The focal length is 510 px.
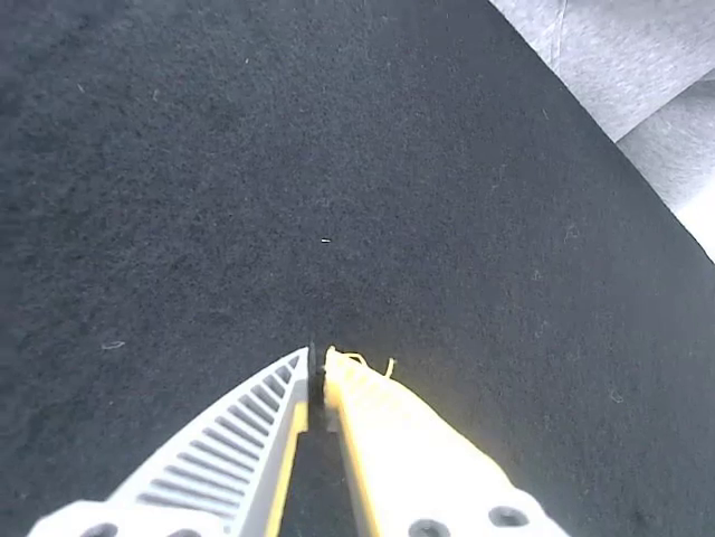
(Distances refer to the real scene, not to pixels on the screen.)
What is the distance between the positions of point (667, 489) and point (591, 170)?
203 millimetres

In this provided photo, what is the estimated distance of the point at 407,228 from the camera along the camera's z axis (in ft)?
0.779

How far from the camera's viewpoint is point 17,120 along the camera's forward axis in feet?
0.514

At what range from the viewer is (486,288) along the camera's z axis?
0.844 ft

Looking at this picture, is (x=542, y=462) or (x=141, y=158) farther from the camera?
(x=542, y=462)

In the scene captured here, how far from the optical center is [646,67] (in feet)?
1.175

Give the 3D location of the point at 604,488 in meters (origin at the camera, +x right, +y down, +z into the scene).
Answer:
(0.137, 0.118, 0.270)

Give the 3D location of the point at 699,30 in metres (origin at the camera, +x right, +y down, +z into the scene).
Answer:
(0.228, -0.151, 0.325)

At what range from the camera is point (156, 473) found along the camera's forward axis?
3.43 inches

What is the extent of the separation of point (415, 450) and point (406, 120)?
192 mm

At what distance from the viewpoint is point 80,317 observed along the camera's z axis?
153 mm

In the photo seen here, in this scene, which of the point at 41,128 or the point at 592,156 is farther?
the point at 592,156

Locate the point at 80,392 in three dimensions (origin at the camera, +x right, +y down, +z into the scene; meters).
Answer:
(-0.077, 0.037, 0.148)

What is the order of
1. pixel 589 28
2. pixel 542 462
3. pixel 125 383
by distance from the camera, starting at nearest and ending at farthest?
pixel 125 383 → pixel 542 462 → pixel 589 28

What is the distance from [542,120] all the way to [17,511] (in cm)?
32.8

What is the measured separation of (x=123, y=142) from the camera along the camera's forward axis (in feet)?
0.569

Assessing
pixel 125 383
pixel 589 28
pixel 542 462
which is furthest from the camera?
pixel 589 28

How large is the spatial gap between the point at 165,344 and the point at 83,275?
33mm

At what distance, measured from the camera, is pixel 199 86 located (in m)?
0.195

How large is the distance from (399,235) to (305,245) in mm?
51

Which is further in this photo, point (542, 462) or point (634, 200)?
point (634, 200)

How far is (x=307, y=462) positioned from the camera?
0.181 metres

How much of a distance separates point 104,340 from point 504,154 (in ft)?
0.762
